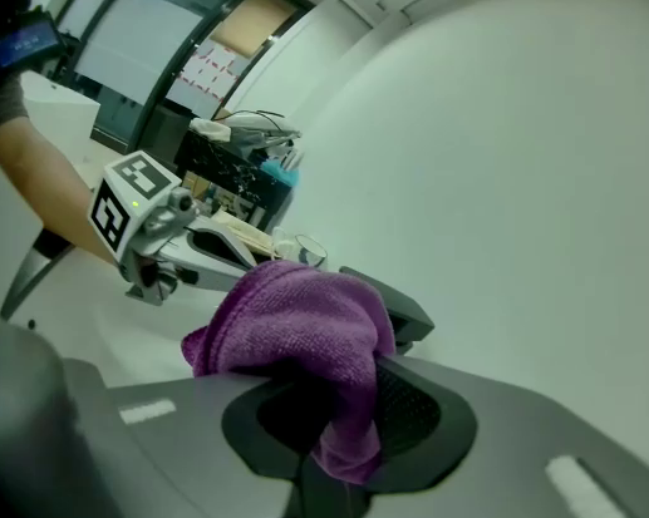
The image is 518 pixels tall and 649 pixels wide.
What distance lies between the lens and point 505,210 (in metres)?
0.145

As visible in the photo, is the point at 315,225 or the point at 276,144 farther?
the point at 276,144

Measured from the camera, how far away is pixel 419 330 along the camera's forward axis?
133 millimetres

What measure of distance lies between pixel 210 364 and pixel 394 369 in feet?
0.284

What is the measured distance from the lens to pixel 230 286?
0.639ft

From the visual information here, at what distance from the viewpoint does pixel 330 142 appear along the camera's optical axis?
80.8 cm

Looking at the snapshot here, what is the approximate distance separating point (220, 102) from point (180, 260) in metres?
2.569

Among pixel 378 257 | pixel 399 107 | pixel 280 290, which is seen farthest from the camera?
pixel 399 107

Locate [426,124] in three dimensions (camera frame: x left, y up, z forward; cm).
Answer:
(-20.5, 28.7, 31.1)

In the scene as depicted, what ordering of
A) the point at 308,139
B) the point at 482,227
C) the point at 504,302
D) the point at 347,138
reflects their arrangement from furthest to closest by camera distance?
the point at 308,139, the point at 347,138, the point at 482,227, the point at 504,302

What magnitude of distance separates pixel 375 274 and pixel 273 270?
20.7 cm

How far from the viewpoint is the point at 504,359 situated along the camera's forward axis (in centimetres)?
10.5

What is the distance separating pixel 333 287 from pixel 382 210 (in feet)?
0.872

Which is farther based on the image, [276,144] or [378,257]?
[276,144]

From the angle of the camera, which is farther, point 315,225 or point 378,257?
point 315,225

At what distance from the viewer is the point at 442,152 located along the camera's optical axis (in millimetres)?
250

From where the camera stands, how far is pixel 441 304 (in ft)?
0.573

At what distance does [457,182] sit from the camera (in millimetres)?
210

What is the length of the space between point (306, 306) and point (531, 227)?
8.45 inches

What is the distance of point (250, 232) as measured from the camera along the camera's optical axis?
445 millimetres

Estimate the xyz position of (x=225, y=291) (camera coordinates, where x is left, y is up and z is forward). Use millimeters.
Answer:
(107, -35, 196)

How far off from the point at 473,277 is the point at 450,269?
0.096ft

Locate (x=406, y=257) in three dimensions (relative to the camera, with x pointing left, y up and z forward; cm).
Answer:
(-10.9, 0.1, 23.8)
